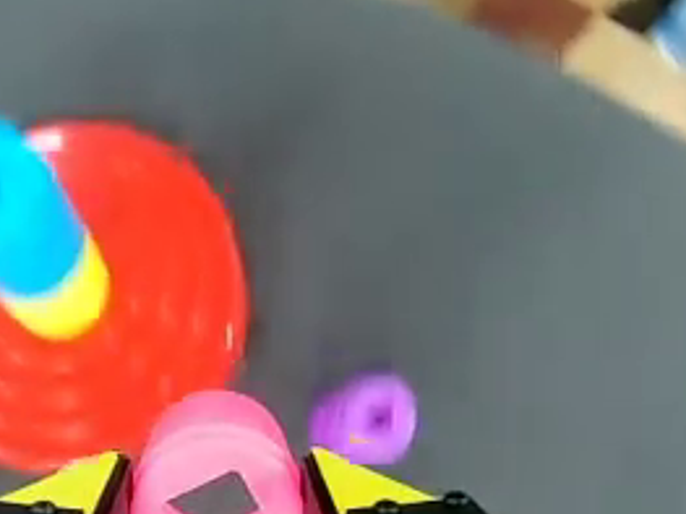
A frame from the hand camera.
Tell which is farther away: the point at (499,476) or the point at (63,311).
The point at (499,476).
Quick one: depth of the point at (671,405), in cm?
30.6 centimetres.
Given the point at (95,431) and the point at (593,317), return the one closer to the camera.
The point at (95,431).
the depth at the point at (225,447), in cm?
10.2 centimetres.
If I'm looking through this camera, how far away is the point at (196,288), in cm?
23.3 centimetres.
